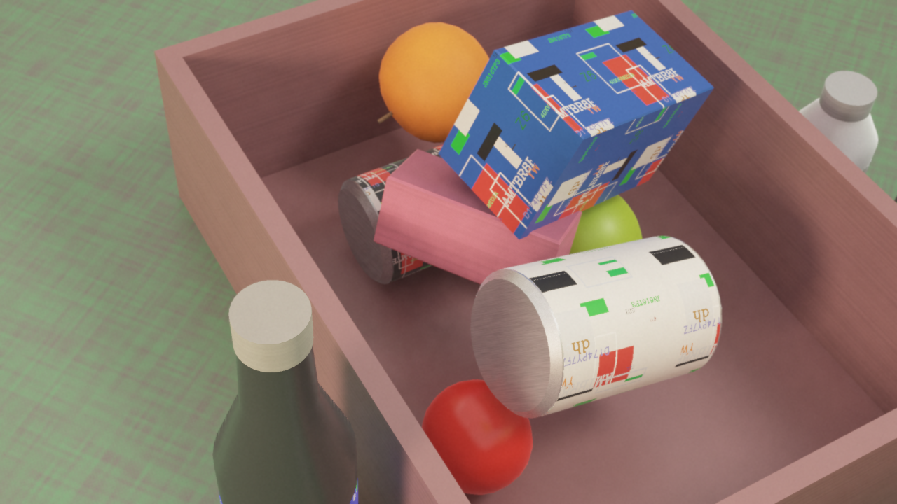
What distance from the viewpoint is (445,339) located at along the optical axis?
0.743 metres

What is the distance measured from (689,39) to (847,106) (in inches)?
3.96

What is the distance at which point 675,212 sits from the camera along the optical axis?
81.8 cm

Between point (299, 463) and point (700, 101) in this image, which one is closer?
point (299, 463)

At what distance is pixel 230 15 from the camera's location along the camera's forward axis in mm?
935

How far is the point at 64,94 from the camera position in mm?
872

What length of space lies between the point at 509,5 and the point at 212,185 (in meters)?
0.243

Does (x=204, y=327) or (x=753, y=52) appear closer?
(x=204, y=327)

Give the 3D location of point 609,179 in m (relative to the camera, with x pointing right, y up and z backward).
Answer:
(0.086, 0.039, -0.677)

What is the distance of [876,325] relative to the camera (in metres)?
0.699

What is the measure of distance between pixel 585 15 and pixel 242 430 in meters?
0.457

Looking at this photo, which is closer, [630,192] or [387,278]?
[387,278]

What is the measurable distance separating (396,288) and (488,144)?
0.154 metres

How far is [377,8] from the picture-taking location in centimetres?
77.1

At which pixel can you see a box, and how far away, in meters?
[572,120], 0.608 meters

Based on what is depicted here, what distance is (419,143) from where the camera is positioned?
850 millimetres

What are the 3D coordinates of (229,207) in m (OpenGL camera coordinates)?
(-0.120, 0.024, -0.695)

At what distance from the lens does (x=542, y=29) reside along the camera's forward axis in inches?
33.99
